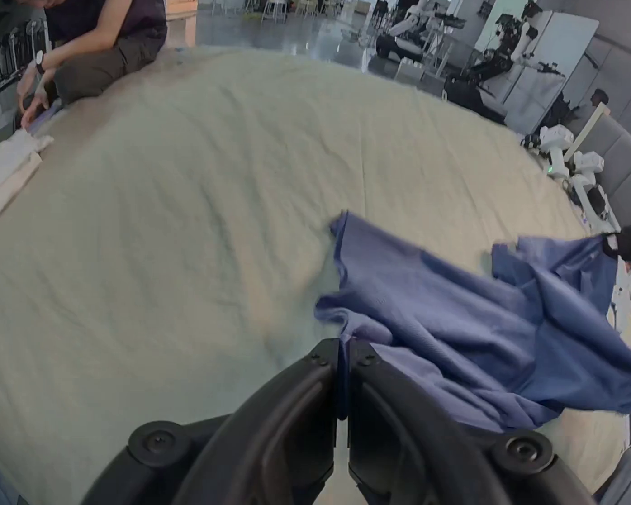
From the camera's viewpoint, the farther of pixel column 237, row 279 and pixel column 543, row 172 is pixel column 543, row 172.
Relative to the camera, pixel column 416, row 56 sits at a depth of 262.2 cm.
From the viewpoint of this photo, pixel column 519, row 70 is 195.0 cm away.
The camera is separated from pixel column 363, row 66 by 245.5 cm.
